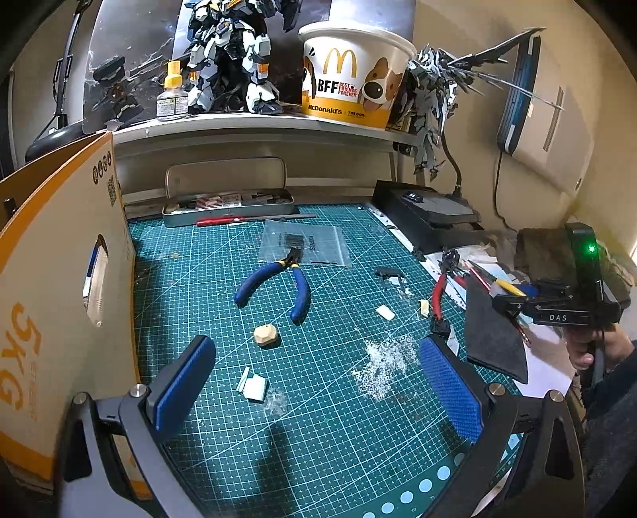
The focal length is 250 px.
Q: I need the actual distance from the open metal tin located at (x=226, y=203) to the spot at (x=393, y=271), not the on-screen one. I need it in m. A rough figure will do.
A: That's roughly 0.25 meters.
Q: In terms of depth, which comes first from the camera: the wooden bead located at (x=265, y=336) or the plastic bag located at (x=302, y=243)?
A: The wooden bead is the nearer one.
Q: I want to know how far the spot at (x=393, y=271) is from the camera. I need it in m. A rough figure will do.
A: About 0.29 meters from the camera.
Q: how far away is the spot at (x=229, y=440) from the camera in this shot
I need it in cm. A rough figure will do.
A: Roughly 13 centimeters from the viewpoint.
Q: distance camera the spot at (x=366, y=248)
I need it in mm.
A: I'd estimate 323 millimeters.
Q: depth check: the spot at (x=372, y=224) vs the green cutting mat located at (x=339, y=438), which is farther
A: The spot at (x=372, y=224) is farther.
